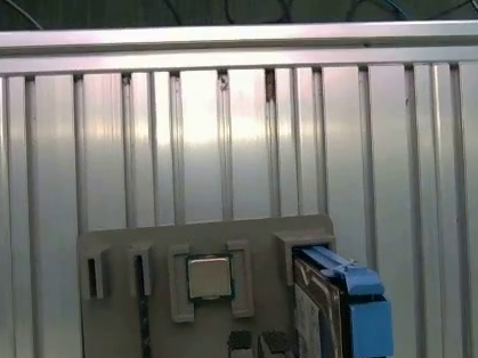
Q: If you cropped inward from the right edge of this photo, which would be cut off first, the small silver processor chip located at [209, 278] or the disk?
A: the disk
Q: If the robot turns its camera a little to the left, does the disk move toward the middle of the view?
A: no
